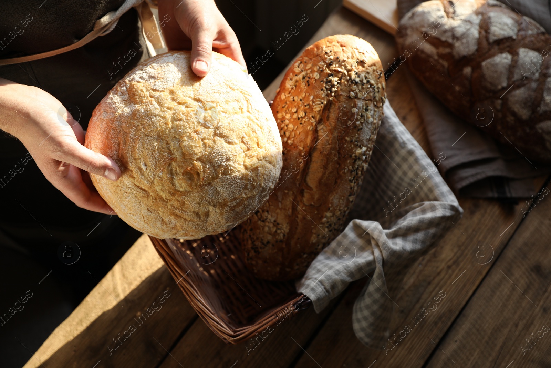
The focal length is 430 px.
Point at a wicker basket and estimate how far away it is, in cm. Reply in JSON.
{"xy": [227, 286], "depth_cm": 58.9}
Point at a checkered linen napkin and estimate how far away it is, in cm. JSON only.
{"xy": [382, 230], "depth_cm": 50.2}
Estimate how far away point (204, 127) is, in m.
0.427
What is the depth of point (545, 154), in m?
0.610
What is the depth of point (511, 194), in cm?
62.3
